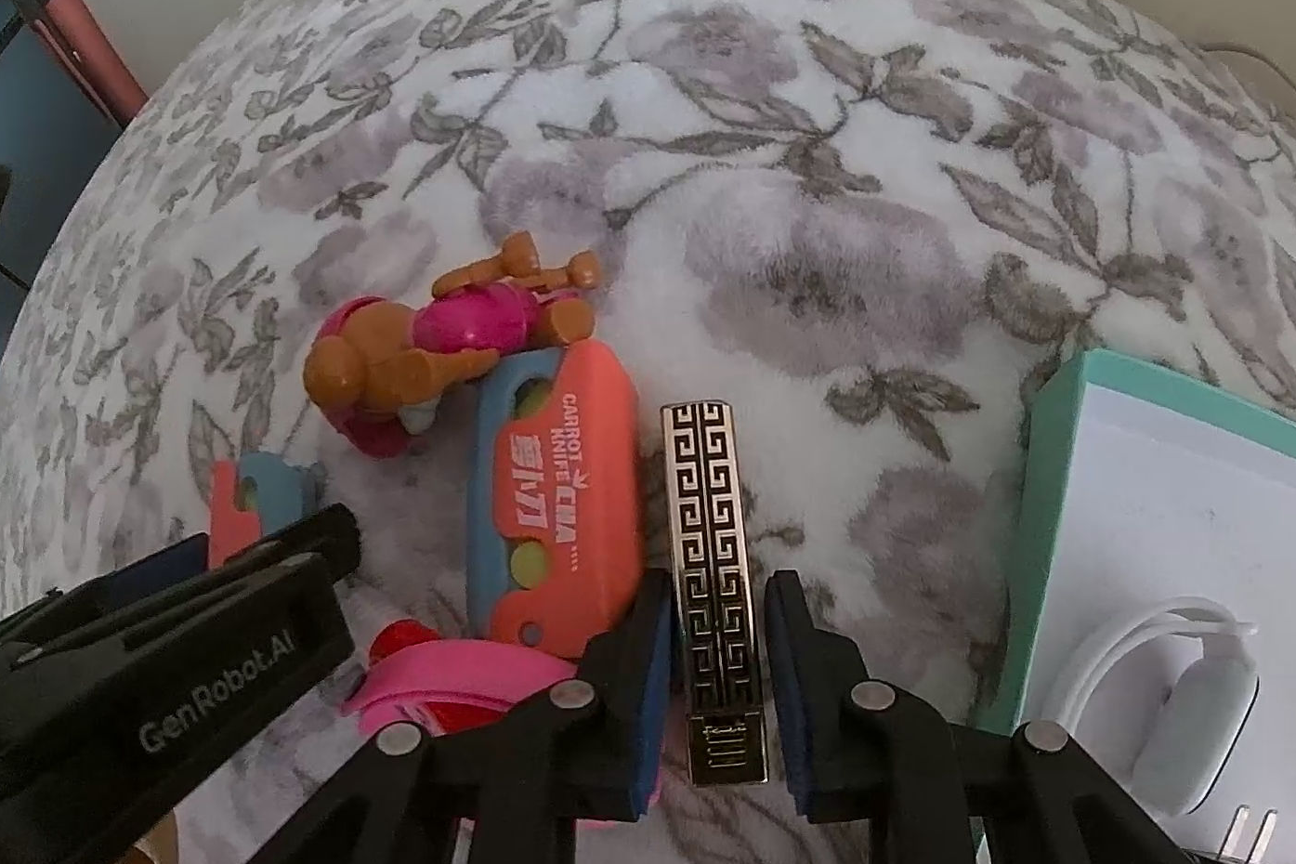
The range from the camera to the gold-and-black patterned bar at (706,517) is 0.12 meters.
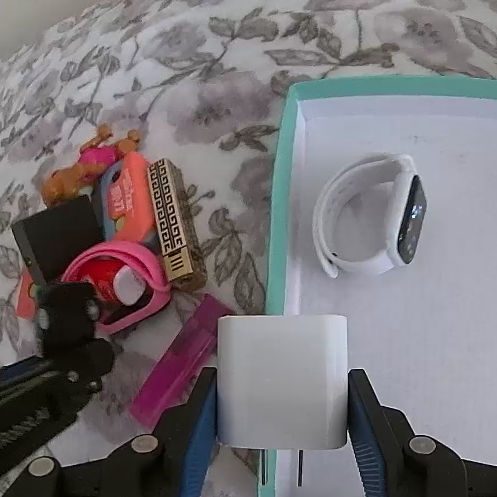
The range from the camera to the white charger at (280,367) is 0.11 meters.
